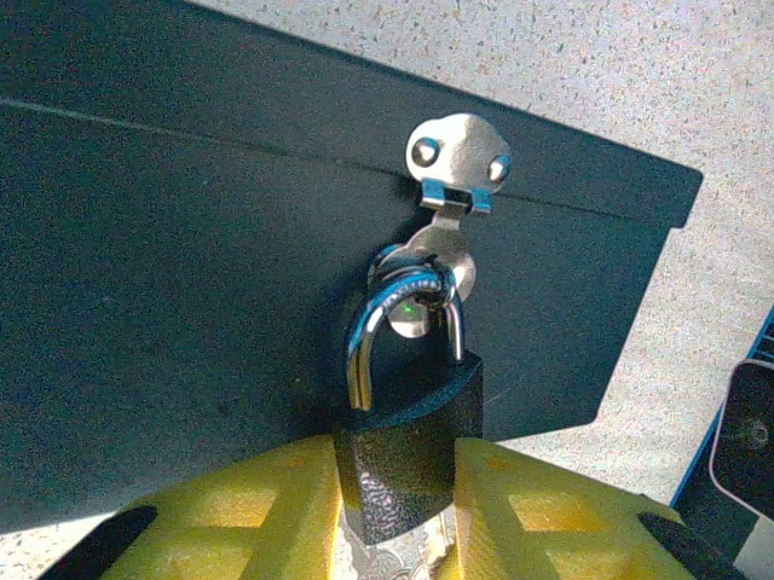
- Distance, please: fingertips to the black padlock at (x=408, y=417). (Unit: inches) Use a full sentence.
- The black padlock at (x=408, y=417) lies roughly 0.7in from the fingertips.
